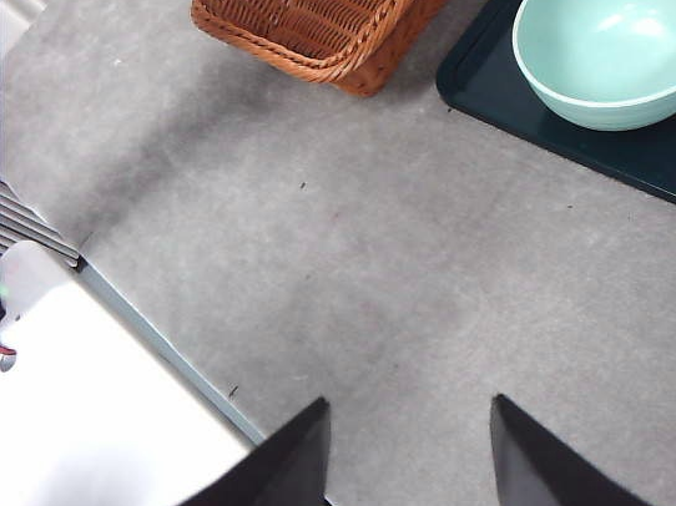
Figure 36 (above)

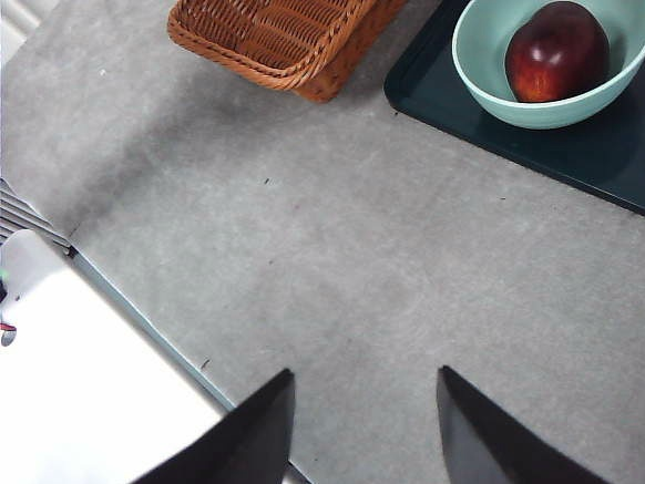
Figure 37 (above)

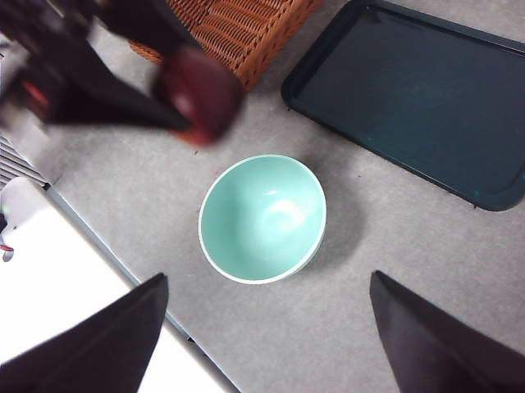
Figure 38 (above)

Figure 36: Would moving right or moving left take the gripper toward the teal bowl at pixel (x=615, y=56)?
right
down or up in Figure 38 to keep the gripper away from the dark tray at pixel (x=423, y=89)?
down
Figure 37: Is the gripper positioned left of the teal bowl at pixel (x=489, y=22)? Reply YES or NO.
YES
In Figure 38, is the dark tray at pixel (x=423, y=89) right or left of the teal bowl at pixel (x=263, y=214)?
right
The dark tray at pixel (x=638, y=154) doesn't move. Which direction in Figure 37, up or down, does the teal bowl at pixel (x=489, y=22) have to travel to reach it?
down
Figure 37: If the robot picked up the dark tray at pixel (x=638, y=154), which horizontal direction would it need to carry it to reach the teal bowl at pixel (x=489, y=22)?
left
